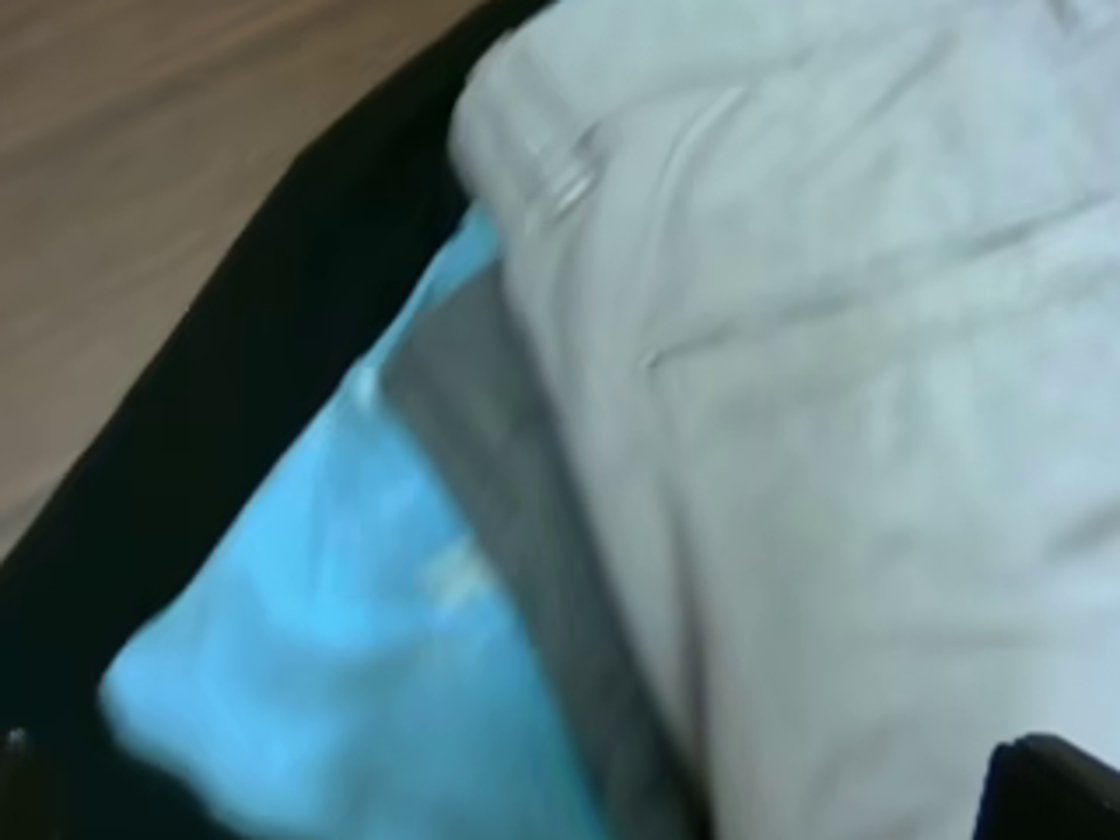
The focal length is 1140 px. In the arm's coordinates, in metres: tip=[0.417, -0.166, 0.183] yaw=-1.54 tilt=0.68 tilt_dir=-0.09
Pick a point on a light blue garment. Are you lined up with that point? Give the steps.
Light blue garment: pixel (320, 666)
Going straight down, the gripper lands at: (444, 713)
Offset right in the image ≈ -0.029 m
Offset up in the image ≈ 0.010 m
Image right, in the arm's axes = (cos(yaw), sin(yaw)) = (cos(-1.54), sin(-1.54)) = (0.031, -1.000)
Image up, in the arm's axes = (-sin(yaw), cos(yaw)) = (1.000, 0.031)
Move = offset right × image right + offset up × image up = -0.029 × (0.031, -1.000) + 0.010 × (1.000, 0.031) = (0.009, 0.029) m
New position = tip + move = (0.417, -0.166) + (0.009, 0.029) = (0.426, -0.137) m
Distance to move = √(0.009² + 0.029²) = 0.030 m
Lined up (within 0.02 m)? 0.030 ≥ 0.02, so no
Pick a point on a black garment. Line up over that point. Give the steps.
Black garment: pixel (194, 383)
Going straight down, the gripper lands at: (444, 713)
Offset right in the image ≈ -0.065 m
Offset up in the image ≈ 0.080 m
Image right, in the arm's axes = (cos(yaw), sin(yaw)) = (cos(-1.54), sin(-1.54)) = (0.031, -1.000)
Image up, in the arm's axes = (-sin(yaw), cos(yaw)) = (1.000, 0.031)
Move = offset right × image right + offset up × image up = -0.065 × (0.031, -1.000) + 0.080 × (1.000, 0.031) = (0.078, 0.067) m
New position = tip + move = (0.417, -0.166) + (0.078, 0.067) = (0.495, -0.099) m
Distance to move = √(0.078² + 0.067²) = 0.103 m
Lined up already (within 0.02 m)? 0.103 ≥ 0.02, so no
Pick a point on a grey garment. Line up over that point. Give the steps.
Grey garment: pixel (526, 502)
Going straight down, the gripper lands at: (444, 713)
Offset right in the image ≈ 0.016 m
Offset up in the image ≈ 0.047 m
Image right, in the arm's axes = (cos(yaw), sin(yaw)) = (cos(-1.54), sin(-1.54)) = (0.031, -1.000)
Image up, in the arm's axes = (-sin(yaw), cos(yaw)) = (1.000, 0.031)
Move = offset right × image right + offset up × image up = 0.016 × (0.031, -1.000) + 0.047 × (1.000, 0.031) = (0.047, -0.015) m
New position = tip + move = (0.417, -0.166) + (0.047, -0.015) = (0.464, -0.181) m
Distance to move = √(0.047² + (-0.015)²) = 0.049 m
Lined up already (within 0.02 m)? 0.049 ≥ 0.02, so no
